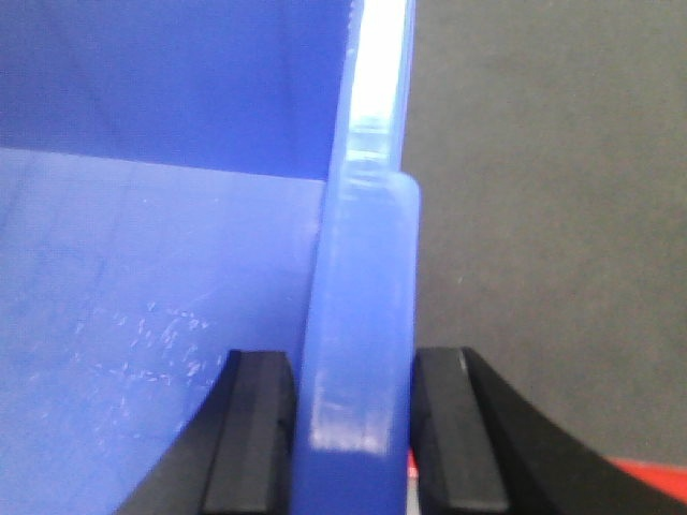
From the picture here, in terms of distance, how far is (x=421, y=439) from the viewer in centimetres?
9.6

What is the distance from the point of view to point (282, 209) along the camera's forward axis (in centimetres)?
32.2

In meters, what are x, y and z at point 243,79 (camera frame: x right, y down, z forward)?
(-0.047, -0.079, 0.259)

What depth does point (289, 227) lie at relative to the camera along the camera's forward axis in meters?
0.317

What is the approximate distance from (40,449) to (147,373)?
58 mm

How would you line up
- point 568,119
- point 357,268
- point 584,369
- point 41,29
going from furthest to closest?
1. point 568,119
2. point 584,369
3. point 41,29
4. point 357,268

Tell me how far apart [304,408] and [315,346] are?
1.2 centimetres

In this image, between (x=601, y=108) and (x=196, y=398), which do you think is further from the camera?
(x=601, y=108)

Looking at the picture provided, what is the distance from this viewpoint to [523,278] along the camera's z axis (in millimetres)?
487

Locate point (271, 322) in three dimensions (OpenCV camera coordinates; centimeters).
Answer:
(-3.7, 4.4, 28.7)

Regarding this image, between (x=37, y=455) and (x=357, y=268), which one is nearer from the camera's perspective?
(x=357, y=268)

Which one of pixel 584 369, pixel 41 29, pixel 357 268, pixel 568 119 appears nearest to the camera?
pixel 357 268

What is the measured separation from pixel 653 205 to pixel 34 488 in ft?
1.830

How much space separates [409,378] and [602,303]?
43.0cm

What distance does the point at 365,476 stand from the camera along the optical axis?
3.84 inches

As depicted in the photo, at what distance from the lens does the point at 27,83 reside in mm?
269

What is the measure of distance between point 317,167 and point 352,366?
0.729 feet

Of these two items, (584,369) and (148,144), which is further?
(584,369)

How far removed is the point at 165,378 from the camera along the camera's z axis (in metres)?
0.273

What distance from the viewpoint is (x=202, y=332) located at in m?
0.283

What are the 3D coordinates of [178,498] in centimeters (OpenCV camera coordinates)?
(-2.2, 3.5, 7.3)

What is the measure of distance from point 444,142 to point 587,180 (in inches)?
5.98

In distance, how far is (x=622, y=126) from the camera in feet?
1.963
